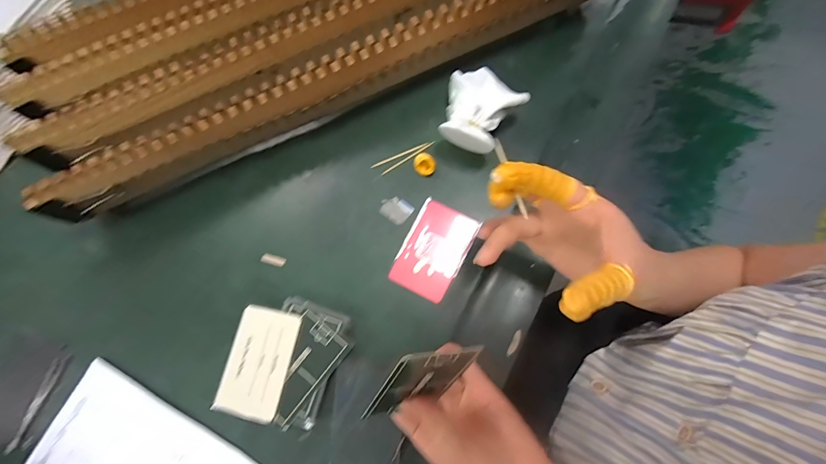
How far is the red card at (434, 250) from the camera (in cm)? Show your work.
Opposite edges: (454, 209), (411, 291)
Physical size ~ 8.8 cm
Apparent size = sqrt((454 - 411)**2 + (291 - 209)**2) = 93 px
Focal length ~ 360 px
Distance from the camera = focal length * physical size / apparent size = 360 * 8.8 / 93 = 34.1 cm
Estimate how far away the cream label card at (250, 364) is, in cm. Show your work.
Opposite edges: (273, 309), (241, 418)
Physical size ~ 9.7 cm
Apparent size = sqrt((273 - 241)**2 + (418 - 309)**2) = 114 px
Distance from the camera = focal length * physical size / apparent size = 360 * 9.7 / 114 = 30.6 cm
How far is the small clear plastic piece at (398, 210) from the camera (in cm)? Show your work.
Opposite edges: (383, 200), (408, 218)
Physical size ~ 3.0 cm
Apparent size = sqrt((408 - 383)**2 + (218 - 200)**2) = 31 px
Distance from the camera = focal length * physical size / apparent size = 360 * 3.0 / 31 = 34.8 cm
